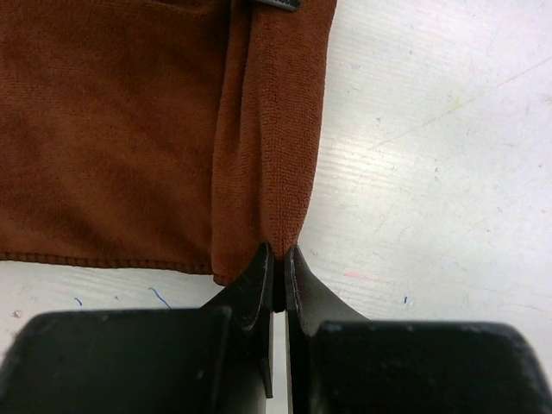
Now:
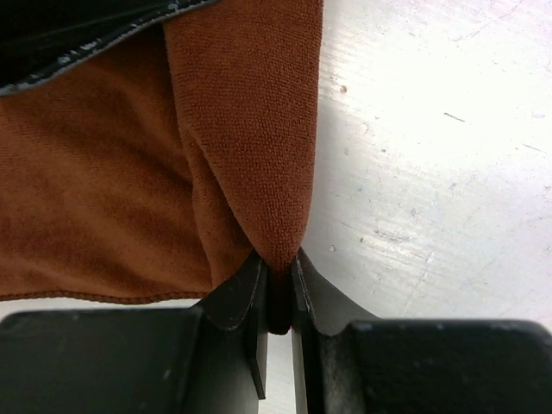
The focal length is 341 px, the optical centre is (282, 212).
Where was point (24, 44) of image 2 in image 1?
moved
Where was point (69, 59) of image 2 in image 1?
moved
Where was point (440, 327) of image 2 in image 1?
on the gripper
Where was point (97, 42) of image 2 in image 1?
moved
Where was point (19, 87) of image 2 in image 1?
moved
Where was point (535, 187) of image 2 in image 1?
[370, 120]
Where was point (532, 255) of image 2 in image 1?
[385, 175]
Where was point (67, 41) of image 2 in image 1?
moved
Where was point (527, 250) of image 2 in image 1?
[380, 171]
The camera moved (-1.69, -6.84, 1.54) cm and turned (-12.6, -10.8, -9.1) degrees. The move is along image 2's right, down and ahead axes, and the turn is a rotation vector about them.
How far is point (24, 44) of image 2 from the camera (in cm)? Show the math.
Match in image 1: it moved, so can't triangulate
Depth by eye ≈ 8.5 cm
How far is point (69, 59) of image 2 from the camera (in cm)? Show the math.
Match in image 1: it moved, so can't triangulate
Depth by eye ≈ 9.0 cm
